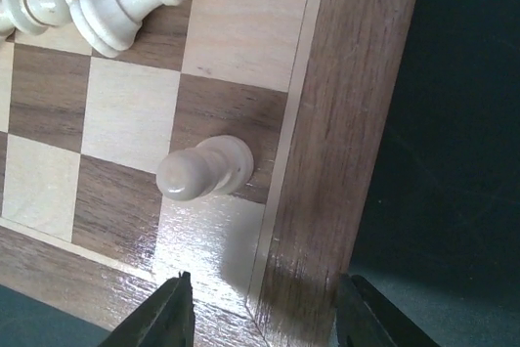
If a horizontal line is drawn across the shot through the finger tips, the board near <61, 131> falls above it.
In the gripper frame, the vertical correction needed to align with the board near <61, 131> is 3 cm up.
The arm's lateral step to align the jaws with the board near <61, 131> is 6 cm left.
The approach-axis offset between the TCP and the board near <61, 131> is 4 cm.
